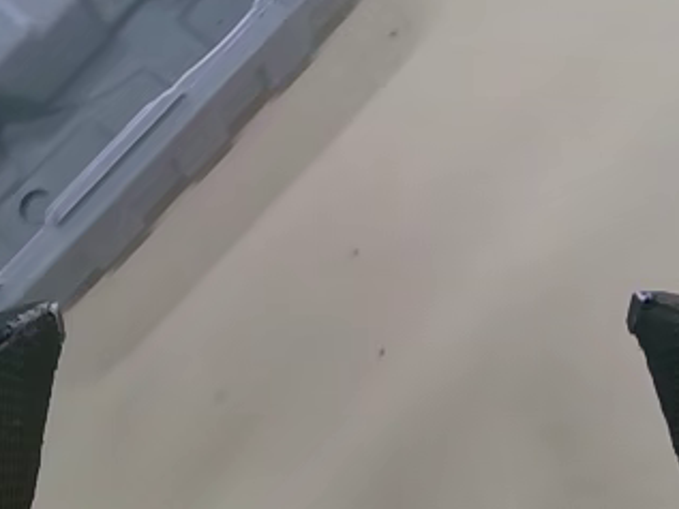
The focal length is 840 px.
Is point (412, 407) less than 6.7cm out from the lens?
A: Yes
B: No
B
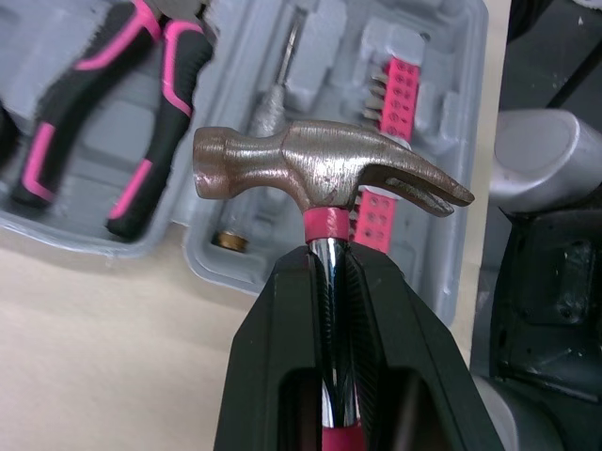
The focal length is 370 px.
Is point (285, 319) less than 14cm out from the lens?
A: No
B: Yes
B
